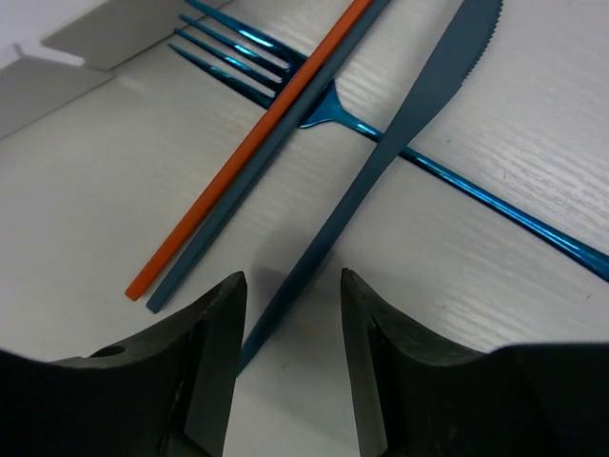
Which is more near to the fingers, the blue fork or the teal knife?
the blue fork
Is the orange stick on the left or right of the gripper as seen in the photo?
left
Estimate the distance from the camera to the orange stick.
roughly 15.2cm
